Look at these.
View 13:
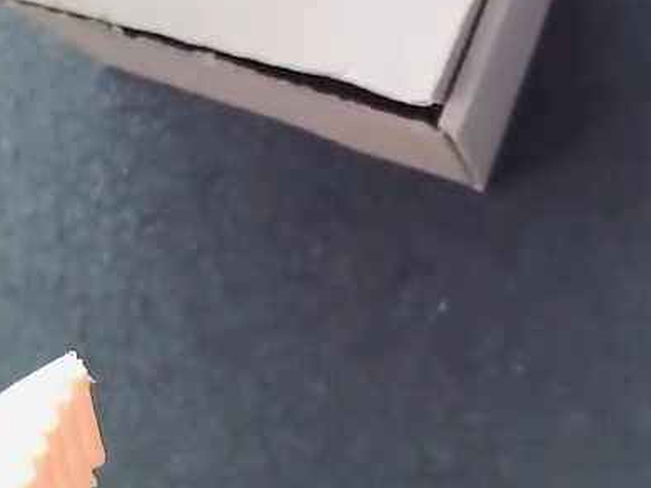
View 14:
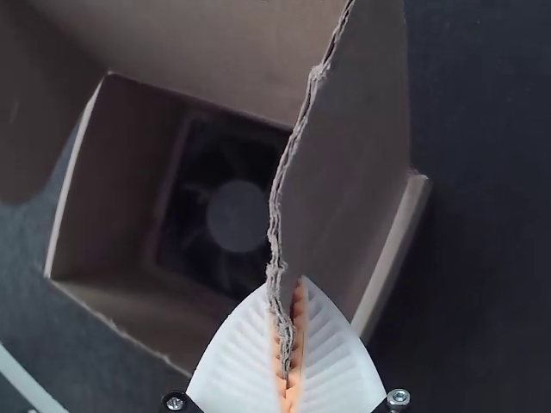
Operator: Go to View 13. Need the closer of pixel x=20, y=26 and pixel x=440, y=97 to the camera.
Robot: pixel x=440, y=97
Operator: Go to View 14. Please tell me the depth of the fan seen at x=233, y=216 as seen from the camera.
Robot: 0.288 m
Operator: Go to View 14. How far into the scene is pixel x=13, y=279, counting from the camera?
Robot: 0.382 m
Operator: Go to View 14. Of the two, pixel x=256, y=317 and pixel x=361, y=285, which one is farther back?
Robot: pixel x=361, y=285
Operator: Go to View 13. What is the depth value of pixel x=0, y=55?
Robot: 0.393 m
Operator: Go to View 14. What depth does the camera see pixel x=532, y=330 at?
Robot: 0.235 m
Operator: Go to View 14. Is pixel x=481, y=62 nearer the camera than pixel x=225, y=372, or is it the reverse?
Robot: pixel x=225, y=372
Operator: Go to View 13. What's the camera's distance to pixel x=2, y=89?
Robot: 0.391 m
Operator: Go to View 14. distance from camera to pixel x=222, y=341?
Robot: 0.120 m
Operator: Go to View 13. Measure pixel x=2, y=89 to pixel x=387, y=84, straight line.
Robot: 0.221 m
